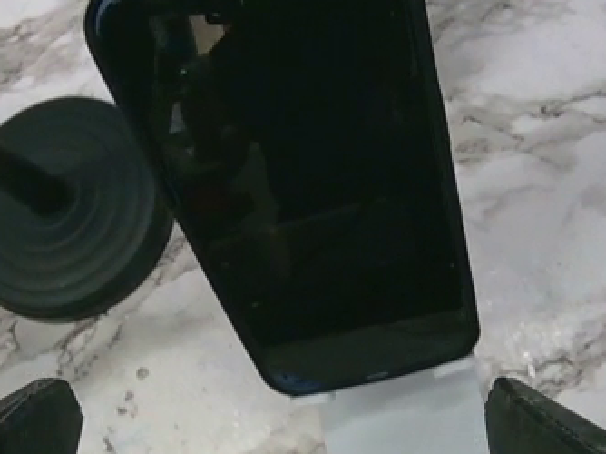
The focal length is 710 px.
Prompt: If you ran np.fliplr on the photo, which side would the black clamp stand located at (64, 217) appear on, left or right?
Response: Right

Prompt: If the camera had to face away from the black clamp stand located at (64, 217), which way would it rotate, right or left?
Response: Right

